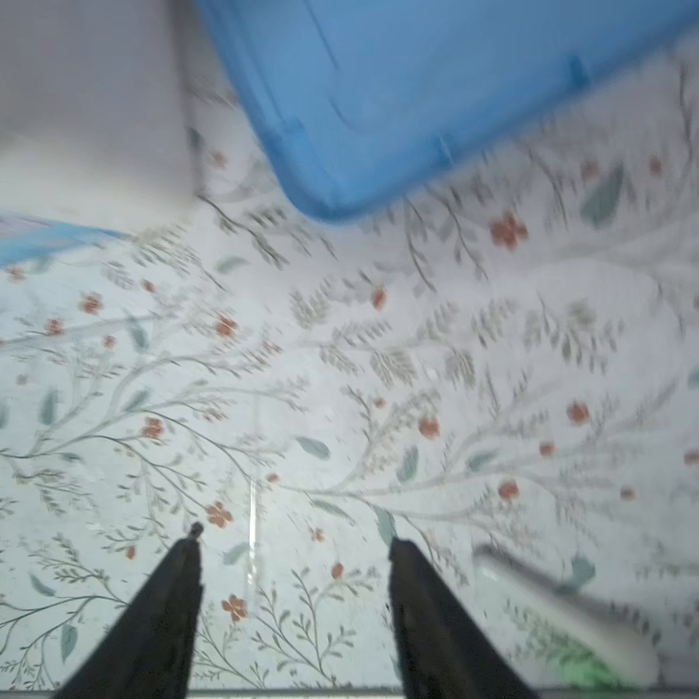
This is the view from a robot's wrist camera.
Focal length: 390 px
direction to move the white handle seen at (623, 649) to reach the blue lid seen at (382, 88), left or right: left
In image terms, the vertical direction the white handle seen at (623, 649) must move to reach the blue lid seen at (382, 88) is up.
